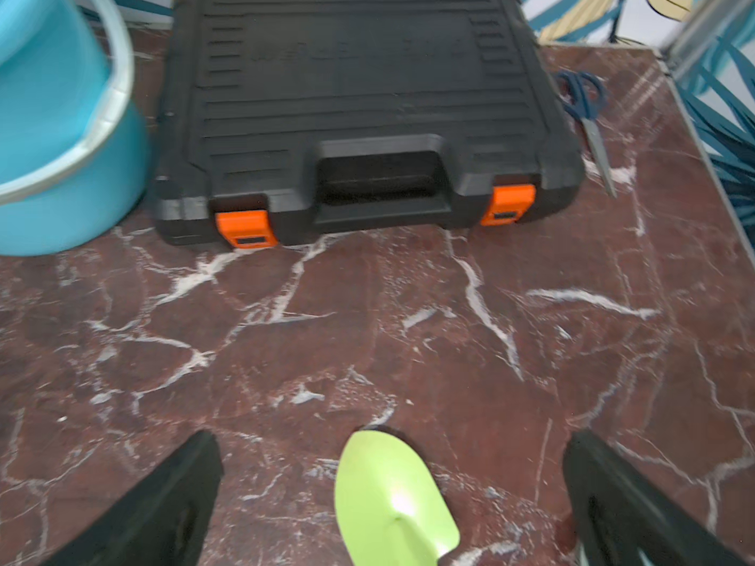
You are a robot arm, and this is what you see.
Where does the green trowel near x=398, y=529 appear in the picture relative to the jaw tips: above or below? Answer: below
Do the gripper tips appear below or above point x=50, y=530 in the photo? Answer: above
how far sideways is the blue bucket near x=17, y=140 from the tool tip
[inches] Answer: left: 9.0 inches
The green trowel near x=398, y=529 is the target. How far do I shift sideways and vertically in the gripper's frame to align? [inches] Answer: right: 0.2 inches, down: 7.9 inches
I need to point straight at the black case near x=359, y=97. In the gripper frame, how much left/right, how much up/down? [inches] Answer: left: 1.2 inches, up: 2.1 inches
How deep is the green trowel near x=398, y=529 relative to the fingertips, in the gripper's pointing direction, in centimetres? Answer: 8.4 centimetres
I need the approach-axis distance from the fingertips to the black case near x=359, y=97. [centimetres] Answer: 27.7 centimetres
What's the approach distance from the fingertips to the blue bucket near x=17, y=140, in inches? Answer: 6.1 inches
